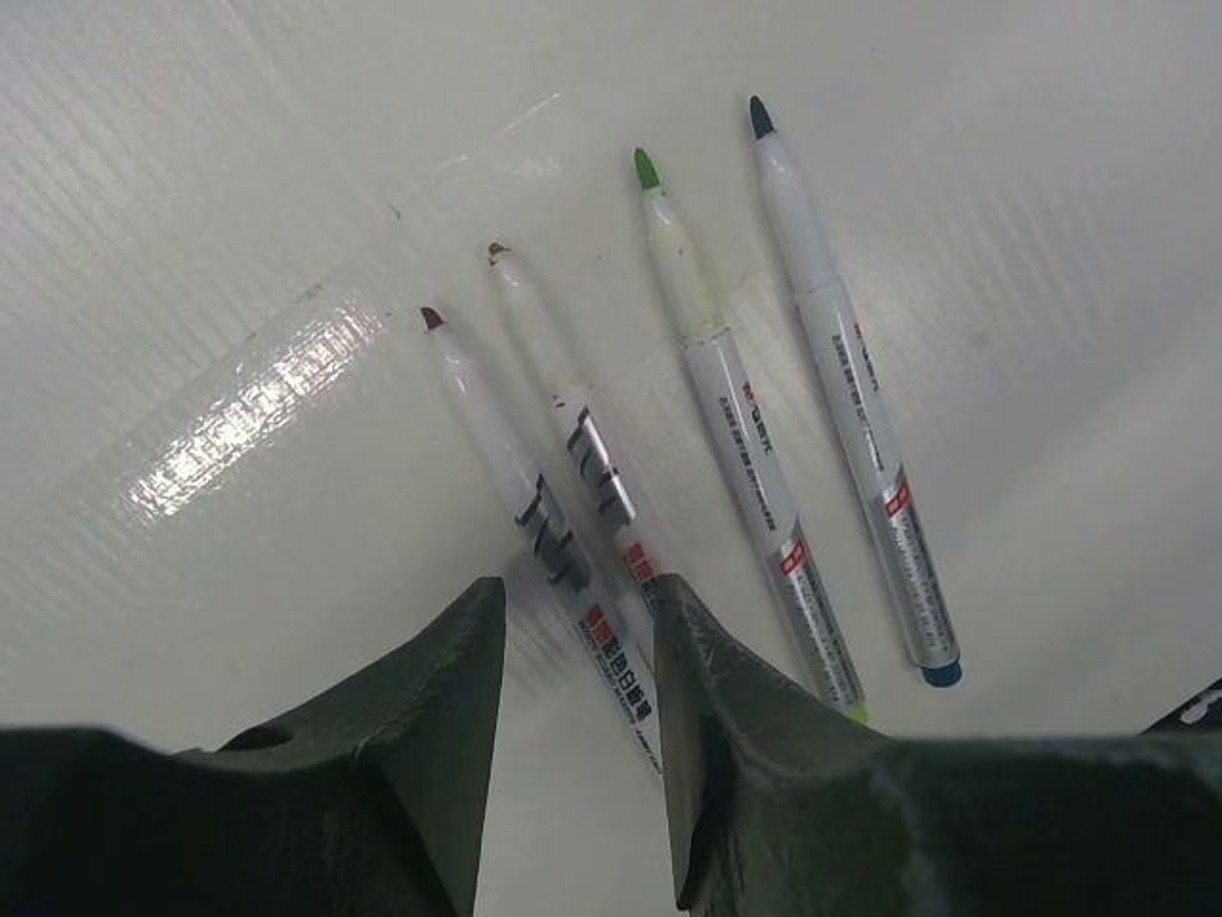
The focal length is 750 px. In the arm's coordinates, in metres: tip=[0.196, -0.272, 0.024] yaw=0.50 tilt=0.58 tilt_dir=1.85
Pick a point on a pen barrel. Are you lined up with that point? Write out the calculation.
Pen barrel: at (715, 363)
Where the gripper would land: (576, 576)
Error right in the picture ≈ 0.025 m
Error up in the picture ≈ 0.044 m
Picture right, in the arm's axes = (cos(yaw), sin(yaw)) = (cos(0.50), sin(0.50)) = (0.878, 0.479)
Picture up, in the arm's axes = (-sin(yaw), cos(yaw)) = (-0.479, 0.878)
Move = error right × picture right + error up × picture up = 0.025 × (0.878, 0.479) + 0.044 × (-0.479, 0.878) = (0.001, 0.051) m
New position = tip + move = (0.196, -0.272) + (0.001, 0.051) = (0.197, -0.221) m
Distance to move = √(0.001² + 0.051²) = 0.051 m
Lined up (within 0.02 m)? 0.051 ≥ 0.02, so no
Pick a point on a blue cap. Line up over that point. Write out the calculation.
Blue cap: at (944, 677)
Where the gripper would land: (576, 576)
Error right in the picture ≈ 0.084 m
Error up in the picture ≈ -0.029 m
Picture right, in the arm's axes = (cos(yaw), sin(yaw)) = (cos(0.50), sin(0.50)) = (0.878, 0.479)
Picture up, in the arm's axes = (-sin(yaw), cos(yaw)) = (-0.479, 0.878)
Move = error right × picture right + error up × picture up = 0.084 × (0.878, 0.479) + (-0.029) × (-0.479, 0.878) = (0.088, 0.015) m
New position = tip + move = (0.196, -0.272) + (0.088, 0.015) = (0.284, -0.257) m
Distance to move = √(0.088² + 0.015²) = 0.089 m
Already lined up (within 0.02 m)? 0.089 ≥ 0.02, so no
